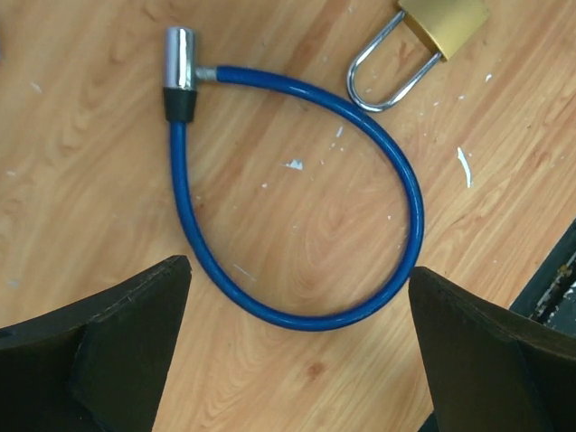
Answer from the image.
<question>Going by the picture, should the polished chrome cylinder located at (x=179, y=38) be shifted right or left to make it more off-centre?</question>
<answer>left</answer>
<question>To place a caption next to the polished chrome cylinder located at (x=179, y=38) outside the gap between the polished chrome cylinder located at (x=179, y=38) and the gripper, should it sit to the left or right of the polished chrome cylinder located at (x=179, y=38)?</question>
<answer>left</answer>
